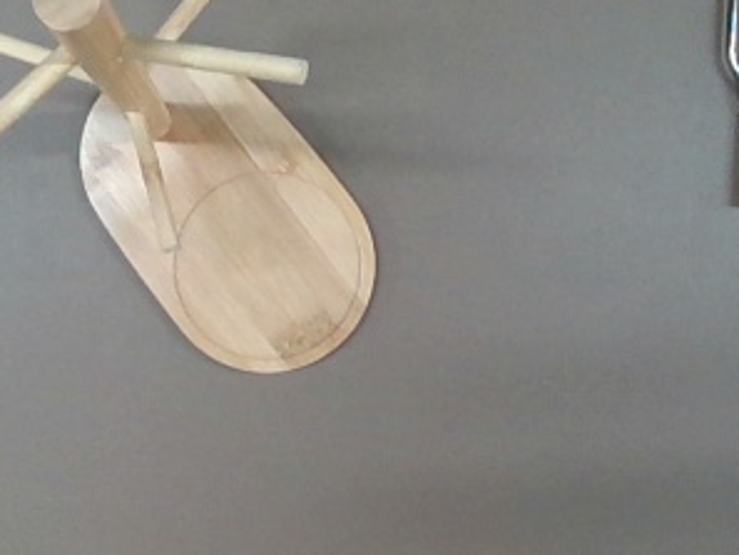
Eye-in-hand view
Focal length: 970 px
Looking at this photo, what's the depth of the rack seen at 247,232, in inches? roughly 24.4 inches
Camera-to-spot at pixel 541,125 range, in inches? roughly 25.7 inches
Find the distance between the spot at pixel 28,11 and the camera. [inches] roughly 24.0 inches
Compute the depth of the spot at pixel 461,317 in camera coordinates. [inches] roughly 25.4 inches
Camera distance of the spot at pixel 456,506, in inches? roughly 25.5 inches
